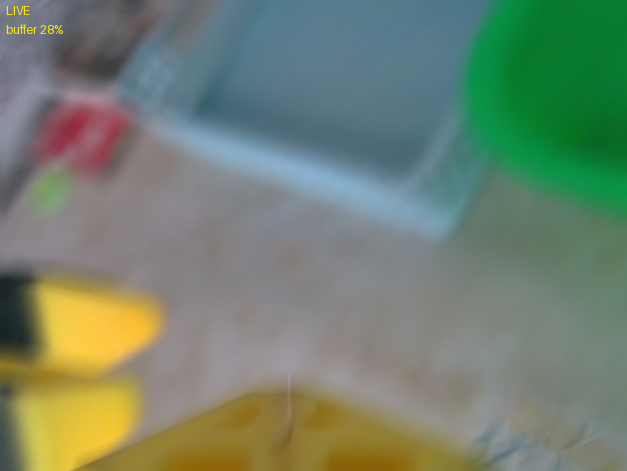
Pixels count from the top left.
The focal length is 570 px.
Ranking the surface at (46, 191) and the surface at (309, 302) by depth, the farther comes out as the surface at (46, 191).
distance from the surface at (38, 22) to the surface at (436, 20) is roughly 47 centimeters
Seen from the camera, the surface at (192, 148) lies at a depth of 50 centimeters.
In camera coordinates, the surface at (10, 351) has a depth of 25 centimeters.
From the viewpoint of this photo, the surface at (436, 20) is 43 centimeters away.
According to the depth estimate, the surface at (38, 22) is 63 centimeters from the camera.
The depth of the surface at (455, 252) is 35 centimeters.
